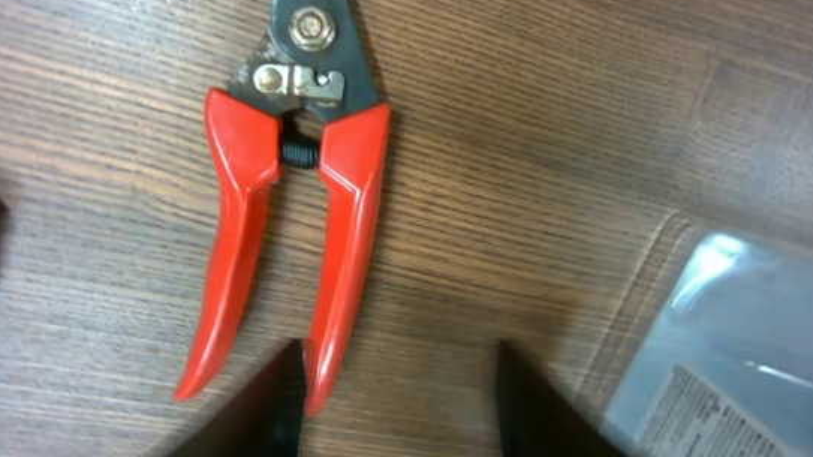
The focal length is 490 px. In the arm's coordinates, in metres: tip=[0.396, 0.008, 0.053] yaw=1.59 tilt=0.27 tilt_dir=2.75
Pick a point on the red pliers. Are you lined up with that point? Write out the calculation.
Red pliers: pixel (306, 74)
Spot straight below the gripper: (382, 251)
Offset right in the image ≈ -0.021 m
Offset up in the image ≈ 0.056 m
Image right, in the arm's axes = (cos(yaw), sin(yaw)) = (cos(1.59), sin(1.59)) = (-0.019, 1.000)
Image up, in the arm's axes = (-sin(yaw), cos(yaw)) = (-1.000, -0.019)
Move = offset right × image right + offset up × image up = -0.021 × (-0.019, 1.000) + 0.056 × (-1.000, -0.019) = (-0.056, -0.022) m
Goal = tip + move = (0.396, 0.008) + (-0.056, -0.022) = (0.340, -0.014) m
Distance to move = √((-0.056)² + (-0.022)²) = 0.060 m
Lined up (within 0.02 m)? 0.060 ≥ 0.02, so no
